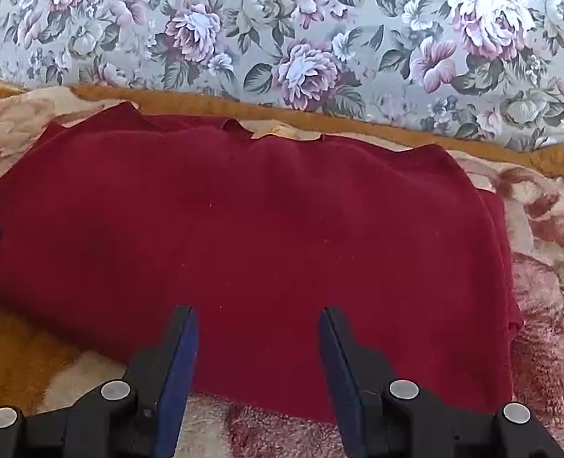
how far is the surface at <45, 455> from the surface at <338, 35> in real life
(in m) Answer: 0.466 m
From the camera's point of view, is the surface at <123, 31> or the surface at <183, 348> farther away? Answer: The surface at <123, 31>
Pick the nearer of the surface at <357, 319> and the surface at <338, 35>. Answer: The surface at <357, 319>
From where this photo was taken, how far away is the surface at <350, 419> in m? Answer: 0.077 m
